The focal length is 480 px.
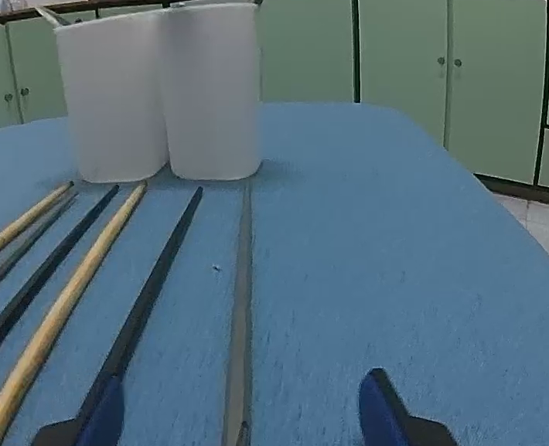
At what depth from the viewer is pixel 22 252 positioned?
0.779ft

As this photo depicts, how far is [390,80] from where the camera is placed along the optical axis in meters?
1.719

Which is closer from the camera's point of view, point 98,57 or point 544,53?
point 98,57

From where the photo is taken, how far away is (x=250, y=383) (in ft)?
0.486

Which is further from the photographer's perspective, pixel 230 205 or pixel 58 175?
pixel 58 175

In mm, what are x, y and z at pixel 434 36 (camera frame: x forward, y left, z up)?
(1565, -586, 678)

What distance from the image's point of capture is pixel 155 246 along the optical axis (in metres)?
0.241

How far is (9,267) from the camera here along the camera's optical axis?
0.730 feet

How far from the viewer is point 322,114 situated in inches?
20.77

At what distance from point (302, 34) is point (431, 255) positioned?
178.3 centimetres

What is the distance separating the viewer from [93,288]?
204 millimetres

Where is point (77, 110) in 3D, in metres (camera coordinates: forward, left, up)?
(0.319, 0.142, 0.084)

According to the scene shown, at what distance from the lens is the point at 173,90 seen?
0.310m

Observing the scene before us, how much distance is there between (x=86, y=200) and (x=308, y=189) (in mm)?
151

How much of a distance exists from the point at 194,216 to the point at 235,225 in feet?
0.098

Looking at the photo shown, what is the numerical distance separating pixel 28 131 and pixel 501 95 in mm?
1527

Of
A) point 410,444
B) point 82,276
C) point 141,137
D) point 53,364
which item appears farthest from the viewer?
point 141,137

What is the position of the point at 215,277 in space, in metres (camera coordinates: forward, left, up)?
(0.212, 0.027, -0.024)

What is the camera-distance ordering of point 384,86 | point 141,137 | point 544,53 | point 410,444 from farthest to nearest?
point 384,86 → point 544,53 → point 141,137 → point 410,444

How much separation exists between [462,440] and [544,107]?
66.18 inches

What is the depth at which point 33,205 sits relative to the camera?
308 millimetres

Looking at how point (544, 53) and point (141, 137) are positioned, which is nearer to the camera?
point (141, 137)

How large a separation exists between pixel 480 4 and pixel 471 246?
5.127 ft
